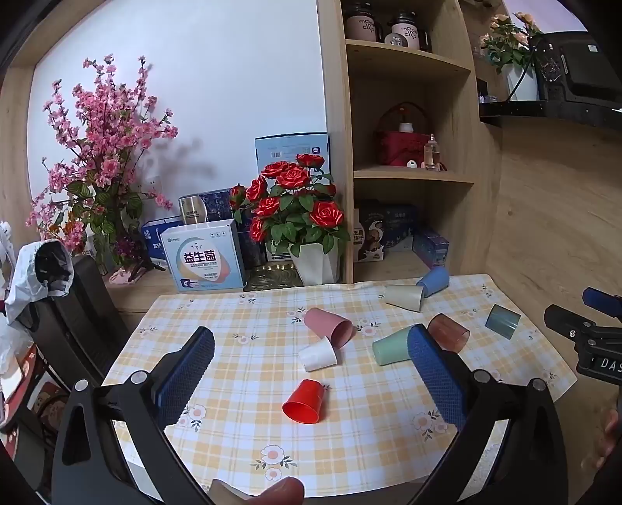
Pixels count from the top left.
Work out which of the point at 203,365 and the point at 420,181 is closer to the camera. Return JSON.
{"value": "point at 203,365"}
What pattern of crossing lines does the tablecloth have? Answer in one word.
Plaid
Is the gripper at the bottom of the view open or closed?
The gripper is open, with its two jaws wide apart.
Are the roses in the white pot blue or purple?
Neither, they're red.
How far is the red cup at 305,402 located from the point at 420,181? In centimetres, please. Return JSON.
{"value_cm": 96.0}
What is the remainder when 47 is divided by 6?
The remainder is 5.
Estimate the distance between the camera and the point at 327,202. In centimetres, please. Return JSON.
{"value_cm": 59.5}
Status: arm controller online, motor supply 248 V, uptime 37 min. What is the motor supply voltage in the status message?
The motor supply voltage is 248 V.
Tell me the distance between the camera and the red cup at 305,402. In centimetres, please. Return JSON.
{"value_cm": 33.6}
